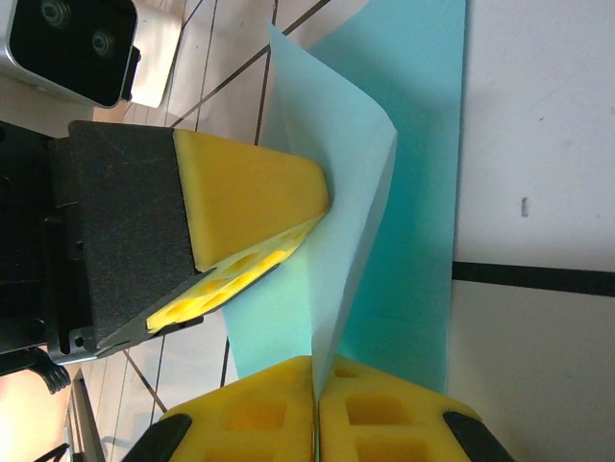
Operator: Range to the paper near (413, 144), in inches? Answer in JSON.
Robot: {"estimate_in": 3.9}
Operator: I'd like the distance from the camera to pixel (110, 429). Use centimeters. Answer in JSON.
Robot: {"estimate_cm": 34.2}
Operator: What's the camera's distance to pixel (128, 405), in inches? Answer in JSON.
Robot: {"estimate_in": 11.9}
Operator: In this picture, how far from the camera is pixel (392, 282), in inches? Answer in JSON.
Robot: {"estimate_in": 3.9}
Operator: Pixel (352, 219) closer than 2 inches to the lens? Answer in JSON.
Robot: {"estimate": false}
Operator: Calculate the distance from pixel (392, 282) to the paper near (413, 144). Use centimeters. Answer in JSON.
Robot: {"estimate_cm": 3.6}
